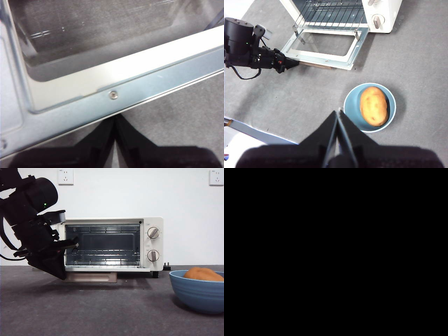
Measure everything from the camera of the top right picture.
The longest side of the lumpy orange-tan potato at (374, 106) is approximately 9.3 centimeters.
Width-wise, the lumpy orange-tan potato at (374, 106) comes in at 6.3 centimeters.
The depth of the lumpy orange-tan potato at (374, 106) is 35.7 centimeters.
